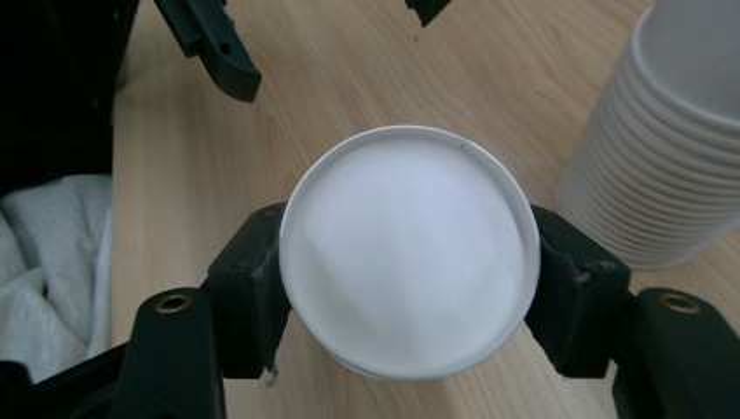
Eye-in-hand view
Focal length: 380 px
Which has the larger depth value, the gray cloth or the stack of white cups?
The gray cloth is more distant.

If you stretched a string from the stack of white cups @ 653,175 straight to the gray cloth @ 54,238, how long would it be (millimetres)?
That's roughly 337 millimetres.

